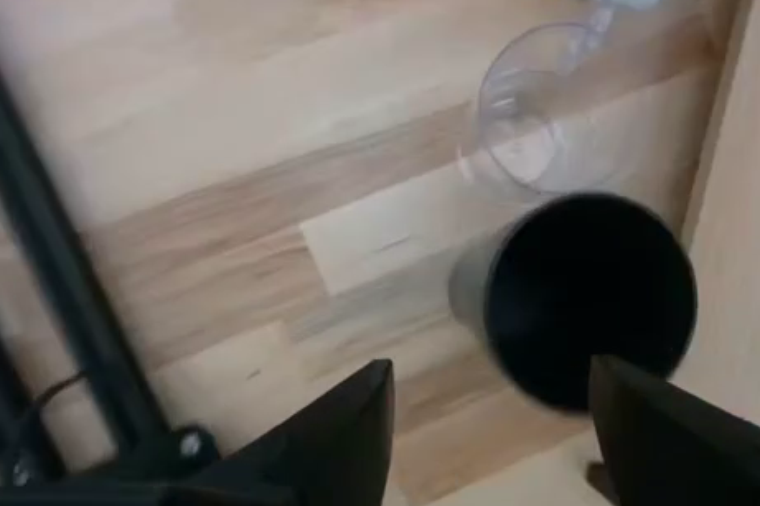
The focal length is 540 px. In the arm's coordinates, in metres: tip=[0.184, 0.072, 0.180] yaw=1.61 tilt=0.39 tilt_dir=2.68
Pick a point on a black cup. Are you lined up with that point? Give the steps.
Black cup: pixel (584, 295)
Going straight down, the gripper lands at: (394, 318)
Gap right in the picture ≈ 0.090 m
Gap up in the picture ≈ 0.012 m
Picture right, in the arm's axes = (cos(yaw), sin(yaw)) = (cos(1.61), sin(1.61)) = (-0.039, 0.999)
Picture up, in the arm's axes = (-sin(yaw), cos(yaw)) = (-0.999, -0.039)
Move = gap right · picture right + gap up · picture up = 0.090 · (-0.039, 0.999) + 0.012 · (-0.999, -0.039) = (-0.015, 0.089) m
New position = tip + move = (0.184, 0.072) + (-0.015, 0.089) = (0.169, 0.161) m
Distance to move = √((-0.015)² + 0.089²) = 0.090 m
Lined up (within 0.02 m)? 0.090 ≥ 0.02, so no
